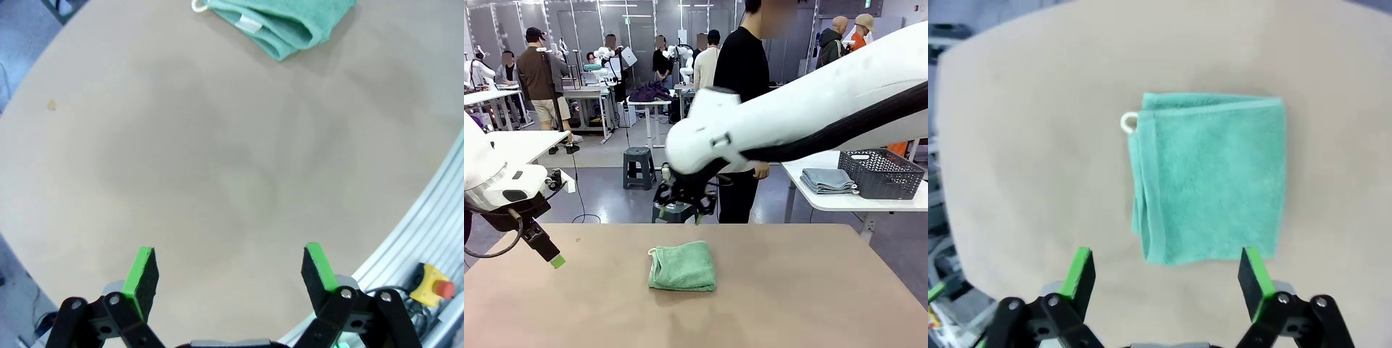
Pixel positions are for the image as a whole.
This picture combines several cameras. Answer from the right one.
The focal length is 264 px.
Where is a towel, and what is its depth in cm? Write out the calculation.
Pixel: (1211, 178)
Edge pixels: (1134, 178), (1286, 178)
Span in the image = 1286 - 1134 = 152 px
Real span ≈ 18.4 cm
Depth = focal length · real span / span in the image = 264 · 18.4 / 152 = 32.0 cm
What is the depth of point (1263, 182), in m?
0.286
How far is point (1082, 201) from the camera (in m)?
0.362
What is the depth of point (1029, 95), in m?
0.347
